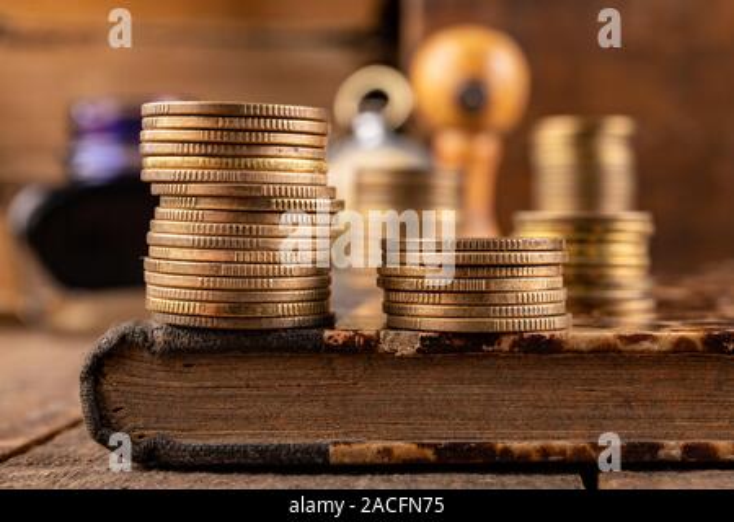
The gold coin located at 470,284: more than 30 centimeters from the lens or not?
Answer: Nope
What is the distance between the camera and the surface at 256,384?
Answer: It's 24.7 centimeters away.
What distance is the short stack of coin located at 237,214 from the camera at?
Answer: That's 24.6 centimeters.
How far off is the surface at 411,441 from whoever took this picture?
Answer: It's 24.6 centimeters away.
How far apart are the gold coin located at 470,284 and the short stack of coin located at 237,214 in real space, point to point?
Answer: I get 3.1 centimeters.
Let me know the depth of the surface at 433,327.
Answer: 24.3 centimeters.
